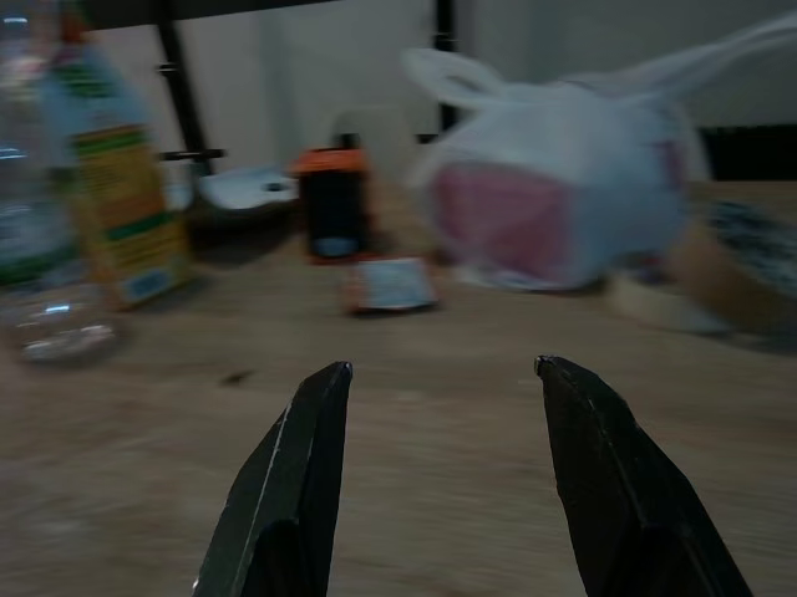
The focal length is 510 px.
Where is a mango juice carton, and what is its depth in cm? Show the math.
Pixel: (108, 179)
Endpoints: (55, 168), (147, 137)
Size in the image = sqrt((147 - 55)^2 + (168 - 137)^2) = 97 px
Real size: about 6.6 cm
Distance from the camera = focal length * real size / size in the image = 510 * 6.6 / 97 = 34.7 cm
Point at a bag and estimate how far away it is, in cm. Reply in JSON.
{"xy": [561, 179], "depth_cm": 33.2}
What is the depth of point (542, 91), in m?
0.41
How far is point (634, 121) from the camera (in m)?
0.36
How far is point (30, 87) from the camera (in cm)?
31.1
